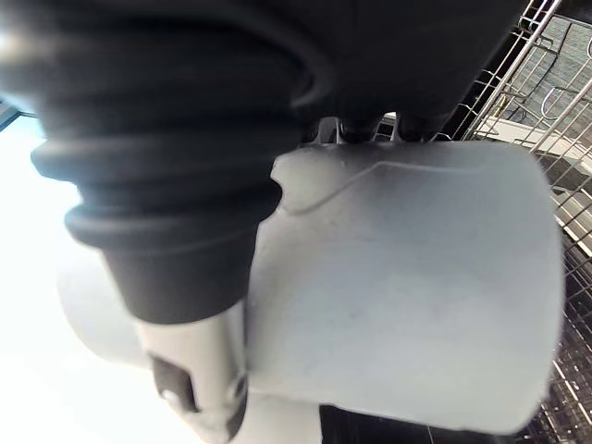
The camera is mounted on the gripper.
Point column 395, row 353 sits 7 cm from the camera.
Point column 62, row 232 sits 9 cm from the camera.
Point column 493, row 325 sits 7 cm from the camera.
Point column 175, row 336 sits 7 cm from the camera.
Point column 497, row 252 sits 7 cm from the camera.
